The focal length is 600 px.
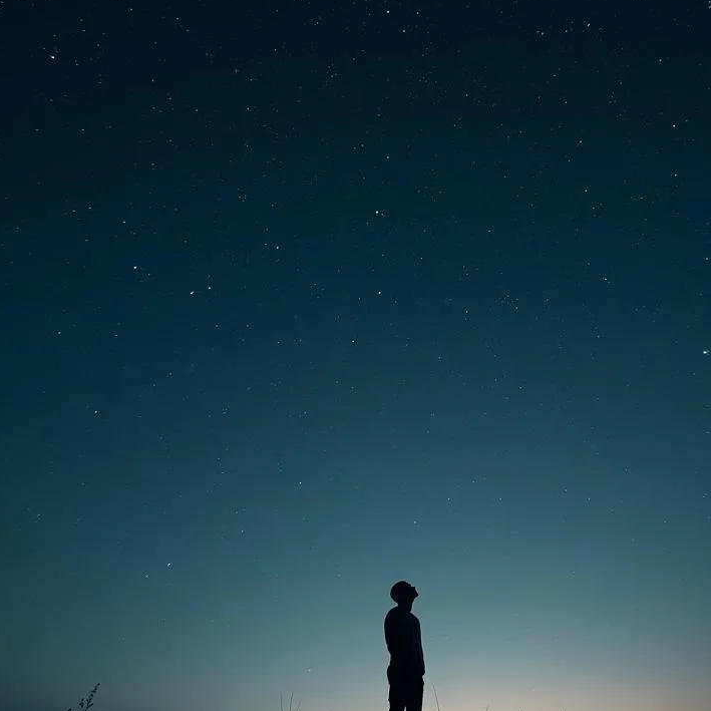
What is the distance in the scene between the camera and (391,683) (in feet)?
25.2

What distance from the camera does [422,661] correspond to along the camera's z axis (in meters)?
7.83

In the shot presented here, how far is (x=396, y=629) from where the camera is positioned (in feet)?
26.0

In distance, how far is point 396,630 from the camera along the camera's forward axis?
26.0 ft
